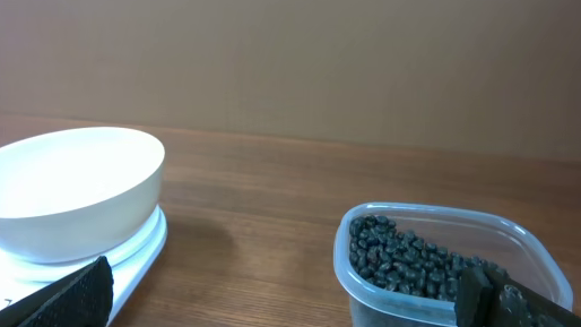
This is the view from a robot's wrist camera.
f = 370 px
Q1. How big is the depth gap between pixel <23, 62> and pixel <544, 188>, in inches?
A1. 6.4 inches

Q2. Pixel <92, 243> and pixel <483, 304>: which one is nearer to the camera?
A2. pixel <483, 304>

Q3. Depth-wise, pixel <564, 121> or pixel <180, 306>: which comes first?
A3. pixel <180, 306>

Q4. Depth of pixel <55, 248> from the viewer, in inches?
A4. 11.1 inches

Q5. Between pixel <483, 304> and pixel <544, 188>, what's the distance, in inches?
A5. 20.5 inches

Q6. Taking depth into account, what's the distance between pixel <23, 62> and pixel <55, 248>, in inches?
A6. 22.1 inches

